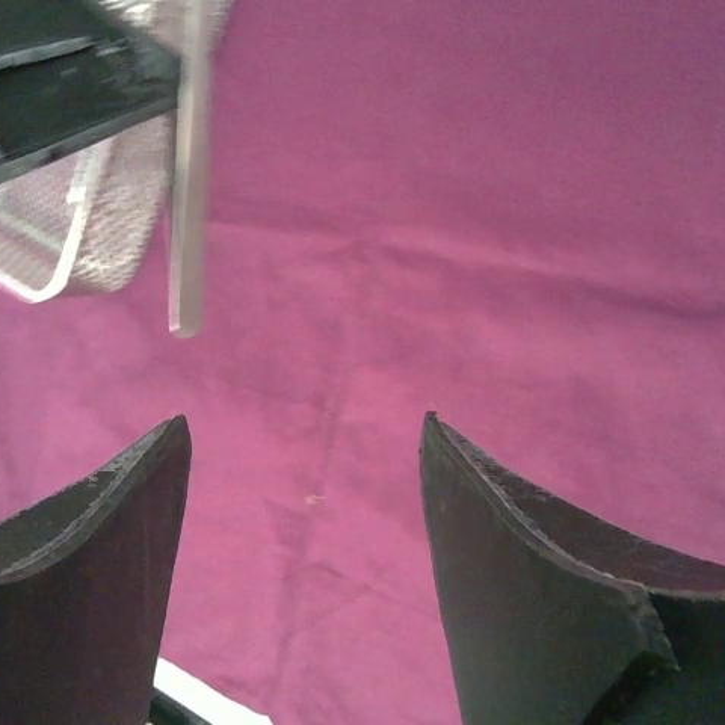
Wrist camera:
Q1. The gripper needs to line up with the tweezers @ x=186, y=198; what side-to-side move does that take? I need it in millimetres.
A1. Close to 37 mm left.

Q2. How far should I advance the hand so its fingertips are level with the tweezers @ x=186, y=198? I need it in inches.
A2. 3.4 in from the fingertips.

